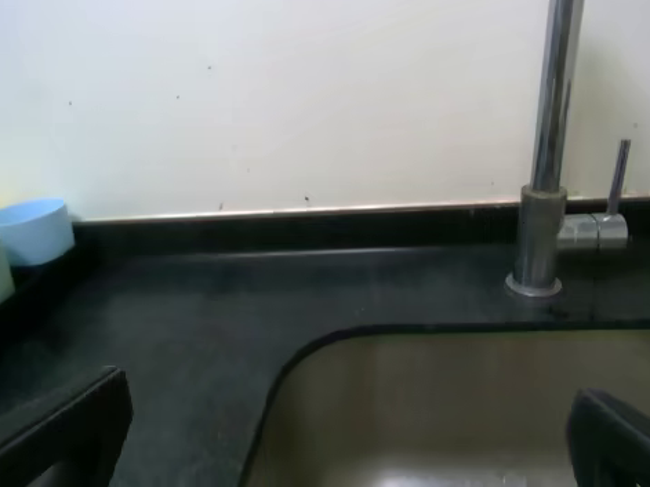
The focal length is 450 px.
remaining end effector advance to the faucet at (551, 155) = 30.0 centimeters
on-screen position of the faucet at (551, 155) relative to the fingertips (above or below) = above
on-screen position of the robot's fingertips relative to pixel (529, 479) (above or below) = above
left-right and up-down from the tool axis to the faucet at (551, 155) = right: 16.4 centimeters, then down: 3.7 centimeters
